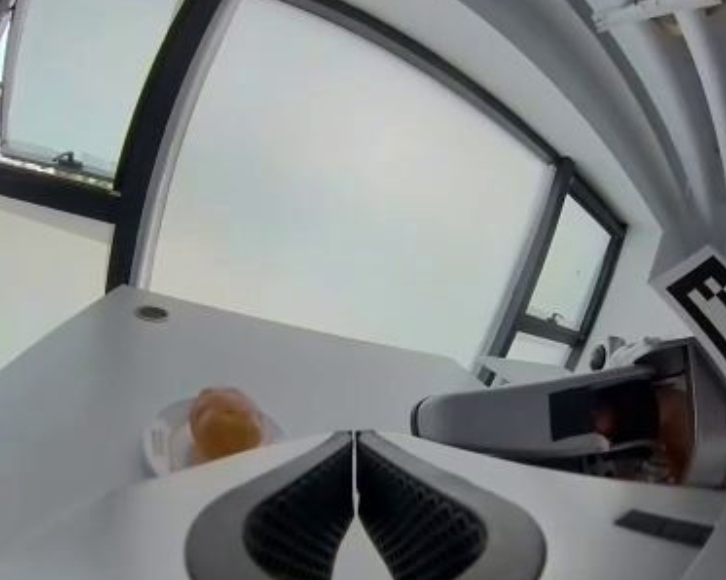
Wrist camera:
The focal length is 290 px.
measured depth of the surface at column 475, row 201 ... 1.226 m
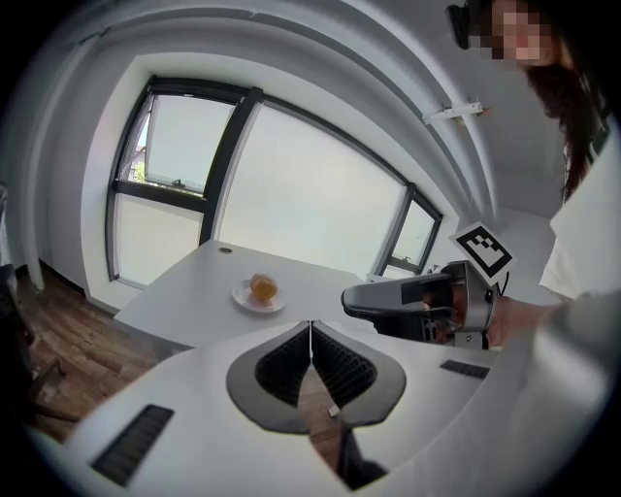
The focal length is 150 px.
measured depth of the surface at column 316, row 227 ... 1.209 m
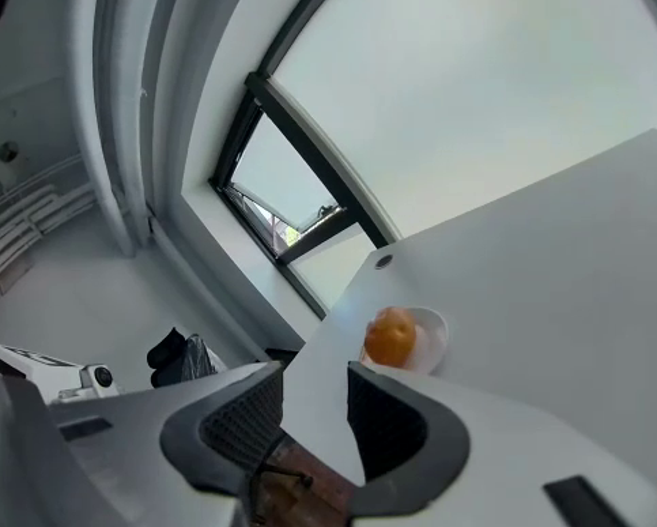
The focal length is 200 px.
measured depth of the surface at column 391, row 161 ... 0.846 m
